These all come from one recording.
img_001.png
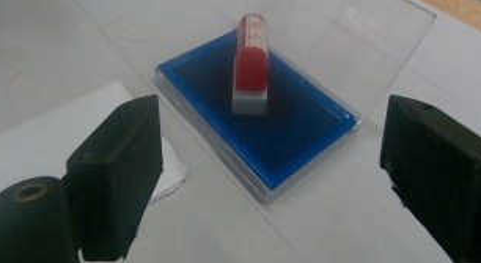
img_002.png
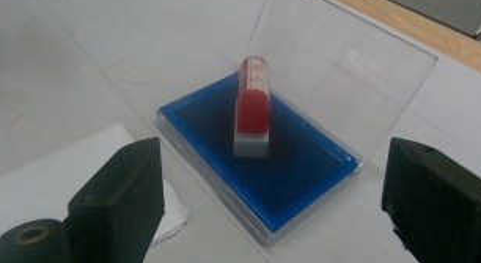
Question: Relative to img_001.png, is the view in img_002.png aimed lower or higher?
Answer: higher

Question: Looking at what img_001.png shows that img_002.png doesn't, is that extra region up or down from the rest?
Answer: down

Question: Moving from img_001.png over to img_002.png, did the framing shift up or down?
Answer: up

